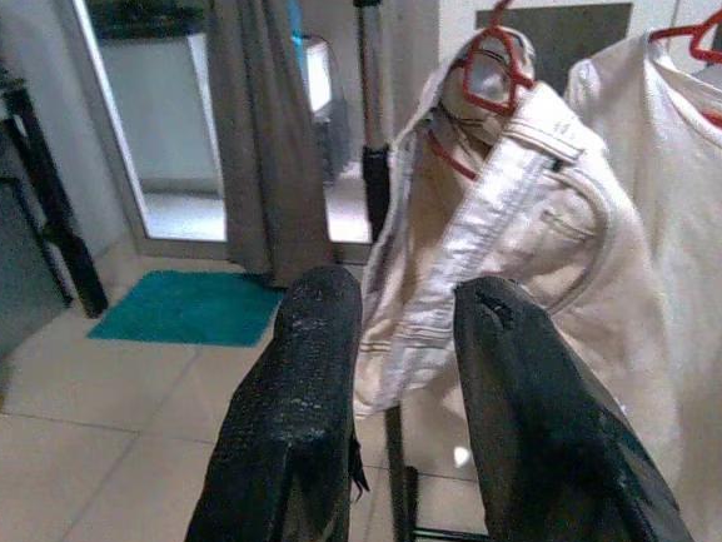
**Question:** How far into the scene is the jeans at (x=499, y=222), counting from the camera?
**Answer:** 0.348 meters

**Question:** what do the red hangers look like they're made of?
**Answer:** Plastic, by the look of it

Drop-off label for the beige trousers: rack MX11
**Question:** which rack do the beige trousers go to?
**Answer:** Rack MX11

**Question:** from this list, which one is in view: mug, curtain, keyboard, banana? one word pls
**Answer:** Curtain

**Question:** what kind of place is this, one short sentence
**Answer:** It's an indoor room with a pale tiled floor.

